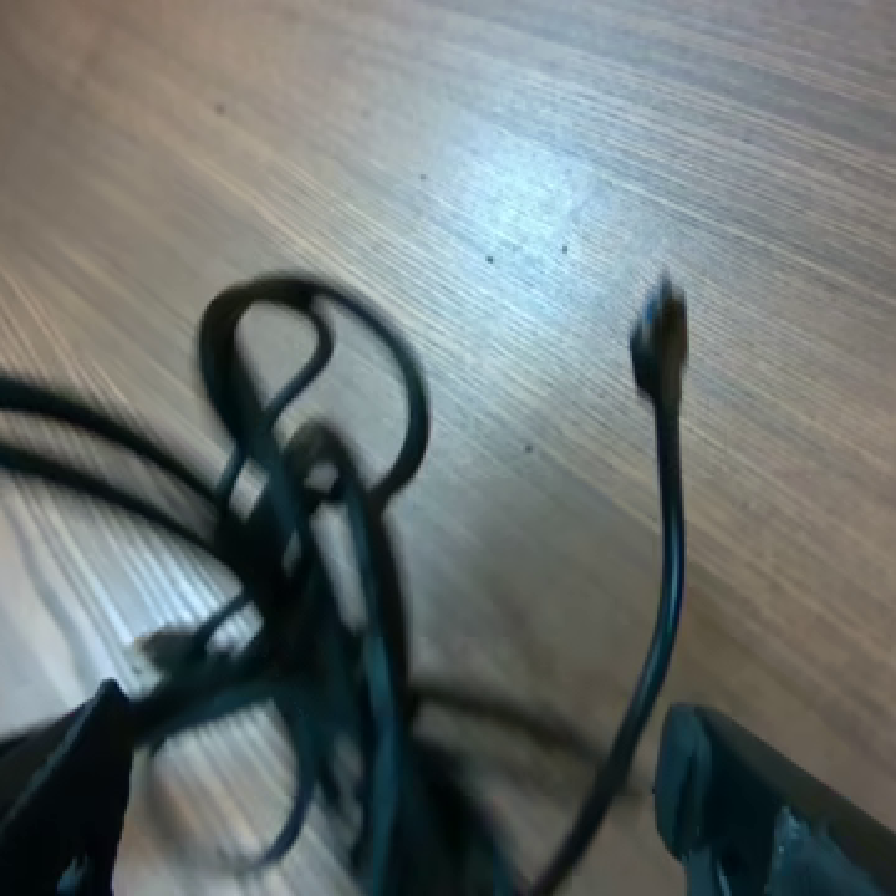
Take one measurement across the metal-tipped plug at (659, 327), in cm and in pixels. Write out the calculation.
True span ≈ 4.6 cm
Edges: (659, 284), (659, 404)
Span in pixels = 404 − 284 = 120 px
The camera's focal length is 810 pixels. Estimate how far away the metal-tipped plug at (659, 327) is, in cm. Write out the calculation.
Depth = focal length × true span / span in pixels = 810 × 4.6 / 120 = 31.0 cm
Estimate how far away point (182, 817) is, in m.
0.380
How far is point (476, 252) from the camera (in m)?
0.351
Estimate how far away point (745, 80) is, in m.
0.305
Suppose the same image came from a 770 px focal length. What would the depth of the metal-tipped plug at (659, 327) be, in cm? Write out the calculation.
Depth = focal length × true span / span in pixels = 770 × 4.6 / 120 = 29.5 cm
